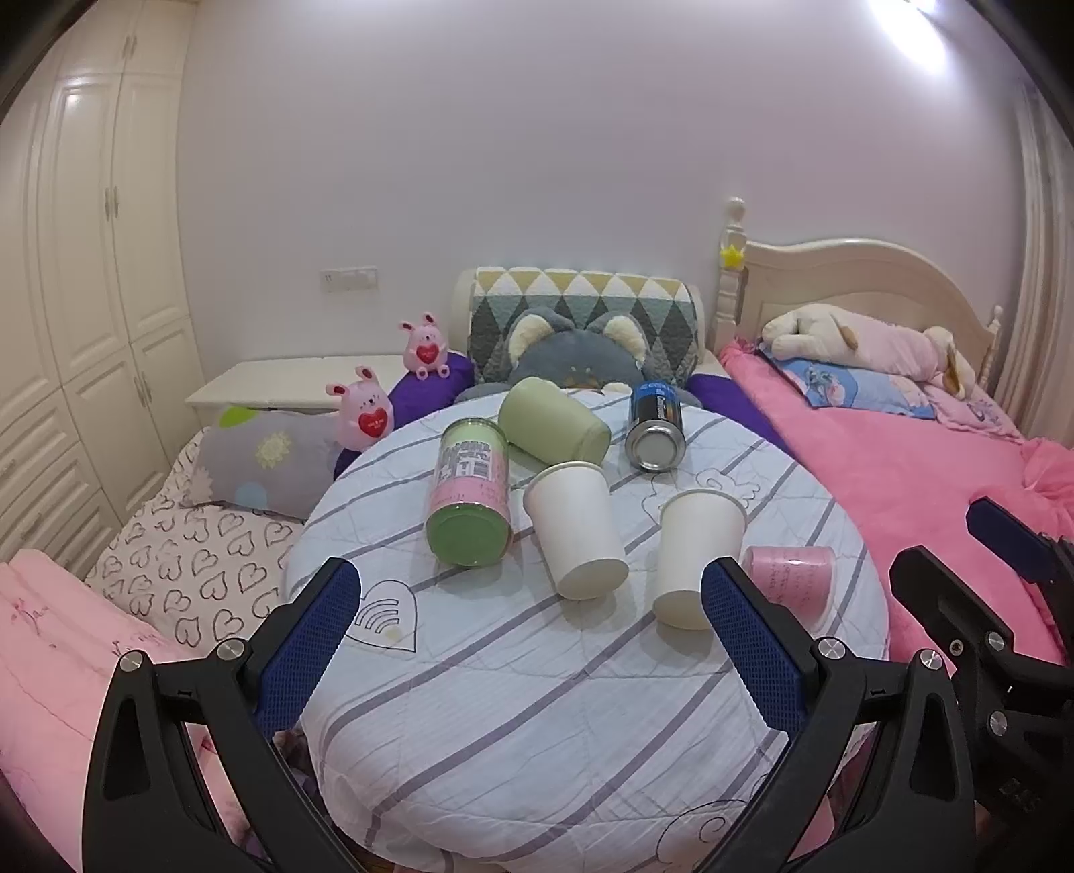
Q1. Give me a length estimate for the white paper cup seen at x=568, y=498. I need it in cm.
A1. Around 10.4 cm long.

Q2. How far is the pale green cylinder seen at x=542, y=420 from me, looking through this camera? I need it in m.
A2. Depth: 0.416 m.

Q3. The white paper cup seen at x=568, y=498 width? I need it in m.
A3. Looks like 0.056 m.

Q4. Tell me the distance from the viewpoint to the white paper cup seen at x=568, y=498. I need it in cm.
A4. Around 30.1 cm.

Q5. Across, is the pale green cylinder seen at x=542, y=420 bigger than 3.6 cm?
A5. Yes.

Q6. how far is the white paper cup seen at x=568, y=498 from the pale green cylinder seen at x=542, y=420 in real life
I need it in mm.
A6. Approximately 132 mm.

